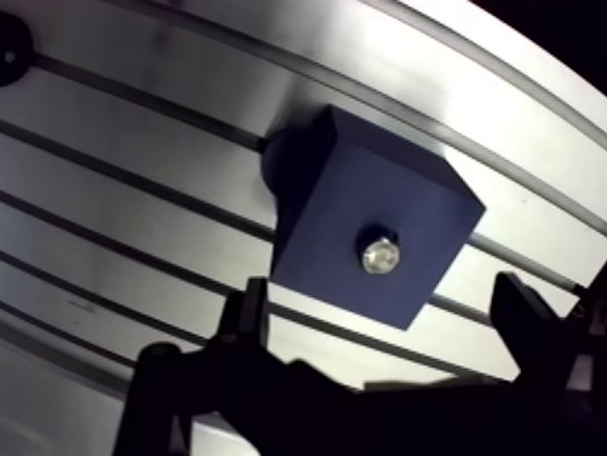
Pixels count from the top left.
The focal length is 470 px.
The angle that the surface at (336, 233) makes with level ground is 2 deg.
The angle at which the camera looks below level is 63 deg.
